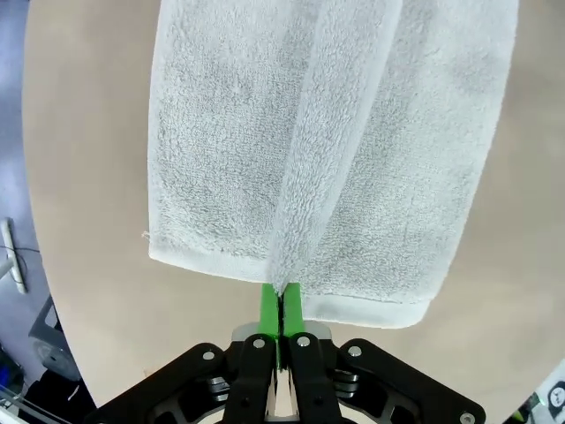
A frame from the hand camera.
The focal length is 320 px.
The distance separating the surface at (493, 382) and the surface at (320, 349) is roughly 33 centimeters.
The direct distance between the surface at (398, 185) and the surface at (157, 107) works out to 15 centimeters.
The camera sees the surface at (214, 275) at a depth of 22 centimeters.
